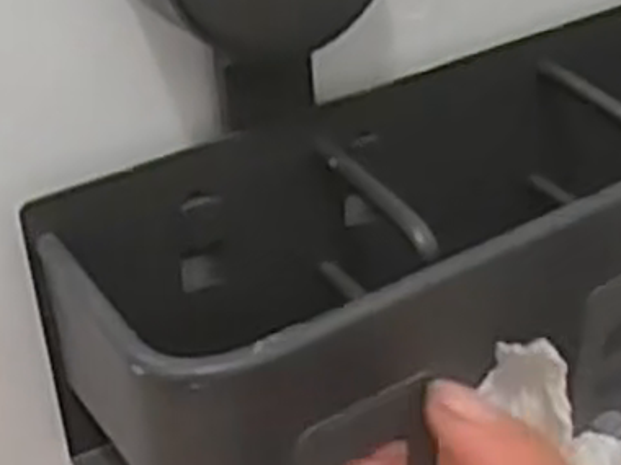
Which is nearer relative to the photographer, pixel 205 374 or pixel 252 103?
pixel 205 374

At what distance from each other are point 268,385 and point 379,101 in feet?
0.302

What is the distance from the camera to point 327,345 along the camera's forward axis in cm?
23.2

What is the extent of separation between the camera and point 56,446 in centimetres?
28.6

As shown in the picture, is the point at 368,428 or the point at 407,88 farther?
the point at 407,88

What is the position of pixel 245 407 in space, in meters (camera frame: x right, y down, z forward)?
(-0.013, 0.036, 0.235)

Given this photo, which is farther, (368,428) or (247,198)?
(247,198)

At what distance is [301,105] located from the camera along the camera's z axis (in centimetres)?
27.9

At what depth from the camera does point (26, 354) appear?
27.1 centimetres

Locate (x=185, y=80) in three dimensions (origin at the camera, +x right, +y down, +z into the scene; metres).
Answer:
(-0.028, -0.035, 0.269)

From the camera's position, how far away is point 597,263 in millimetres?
262

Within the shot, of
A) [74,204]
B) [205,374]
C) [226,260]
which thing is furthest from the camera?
[226,260]

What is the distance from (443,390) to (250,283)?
0.266ft

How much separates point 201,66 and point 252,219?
0.131ft

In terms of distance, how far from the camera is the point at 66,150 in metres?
0.265

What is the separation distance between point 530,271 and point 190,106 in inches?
3.45

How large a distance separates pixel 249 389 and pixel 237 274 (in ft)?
0.210

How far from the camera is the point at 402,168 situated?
0.305 metres

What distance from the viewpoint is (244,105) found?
26.7 cm

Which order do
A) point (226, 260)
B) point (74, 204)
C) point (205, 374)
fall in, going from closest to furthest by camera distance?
point (205, 374) → point (74, 204) → point (226, 260)

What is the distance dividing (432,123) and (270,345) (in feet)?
0.340

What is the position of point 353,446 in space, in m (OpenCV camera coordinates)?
(0.009, 0.043, 0.233)

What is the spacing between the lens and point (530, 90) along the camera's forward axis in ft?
1.051
